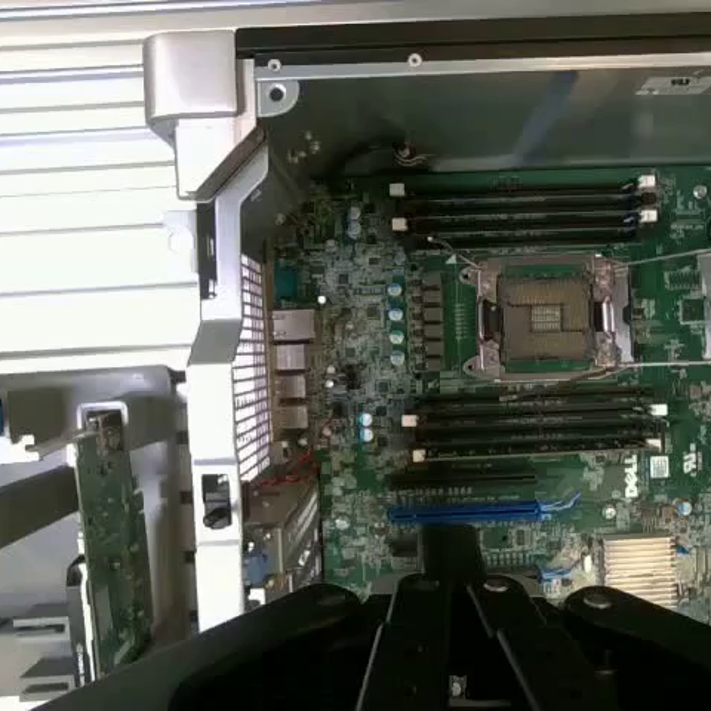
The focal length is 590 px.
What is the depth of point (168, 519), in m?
0.38
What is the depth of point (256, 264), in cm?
30.4
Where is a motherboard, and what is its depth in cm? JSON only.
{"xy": [531, 356], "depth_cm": 35.2}
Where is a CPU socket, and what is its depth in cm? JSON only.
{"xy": [550, 311], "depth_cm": 35.3}
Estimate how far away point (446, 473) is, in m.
0.35
